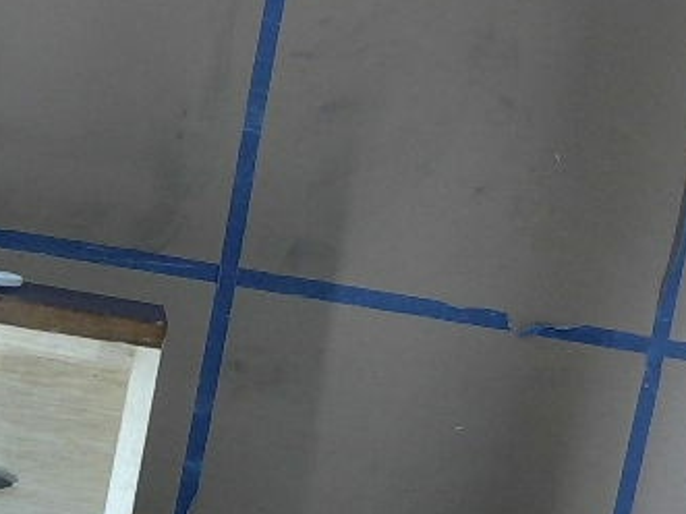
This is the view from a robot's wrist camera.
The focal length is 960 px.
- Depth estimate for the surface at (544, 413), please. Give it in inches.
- 21.3 inches.
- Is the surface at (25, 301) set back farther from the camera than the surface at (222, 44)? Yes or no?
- No.
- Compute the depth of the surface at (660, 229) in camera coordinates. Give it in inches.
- 21.2 inches.
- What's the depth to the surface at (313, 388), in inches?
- 20.4 inches.
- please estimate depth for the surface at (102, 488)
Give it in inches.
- 15.1 inches.
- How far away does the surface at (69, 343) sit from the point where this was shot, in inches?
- 12.6 inches.
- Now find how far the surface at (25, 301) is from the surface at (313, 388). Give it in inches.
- 9.1 inches.
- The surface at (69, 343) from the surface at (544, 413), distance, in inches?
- 11.9 inches.
